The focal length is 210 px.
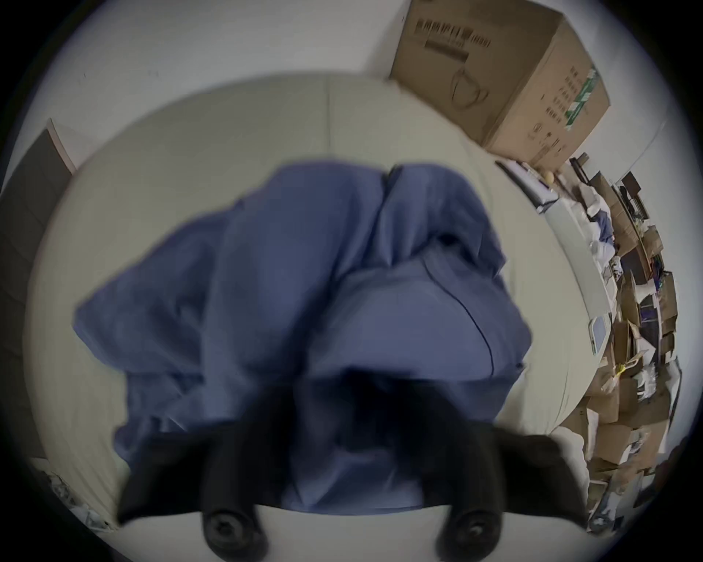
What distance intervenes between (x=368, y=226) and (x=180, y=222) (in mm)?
221

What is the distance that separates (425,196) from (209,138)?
388mm

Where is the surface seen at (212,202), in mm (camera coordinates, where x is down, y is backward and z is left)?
(-96, -202, 168)

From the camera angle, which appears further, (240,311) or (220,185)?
(220,185)

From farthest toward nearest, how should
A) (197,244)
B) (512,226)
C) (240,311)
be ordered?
(512,226), (197,244), (240,311)

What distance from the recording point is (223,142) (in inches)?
10.09

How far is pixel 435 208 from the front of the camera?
0.178 metres

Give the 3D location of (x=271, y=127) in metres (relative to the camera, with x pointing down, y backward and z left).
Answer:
(-0.270, -0.282, 0.141)

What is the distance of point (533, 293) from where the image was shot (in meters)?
0.220

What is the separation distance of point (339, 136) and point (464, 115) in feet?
1.303

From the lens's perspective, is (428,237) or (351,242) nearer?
(351,242)

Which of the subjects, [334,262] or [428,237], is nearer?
[334,262]

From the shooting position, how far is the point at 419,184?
6.74 inches

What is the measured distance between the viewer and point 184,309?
126 mm

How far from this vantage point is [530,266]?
239mm

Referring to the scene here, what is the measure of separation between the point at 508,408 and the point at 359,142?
1.359 ft

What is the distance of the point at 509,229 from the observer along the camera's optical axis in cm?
26.0

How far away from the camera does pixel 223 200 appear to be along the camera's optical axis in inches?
8.08

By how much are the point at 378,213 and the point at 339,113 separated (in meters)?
0.329

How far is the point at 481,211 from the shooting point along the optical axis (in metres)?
0.186

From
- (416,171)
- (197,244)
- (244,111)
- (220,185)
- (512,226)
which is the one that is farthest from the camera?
(244,111)

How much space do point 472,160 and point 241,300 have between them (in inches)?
17.87

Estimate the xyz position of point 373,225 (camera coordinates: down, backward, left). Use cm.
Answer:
(-4.5, -16.1, -1.7)
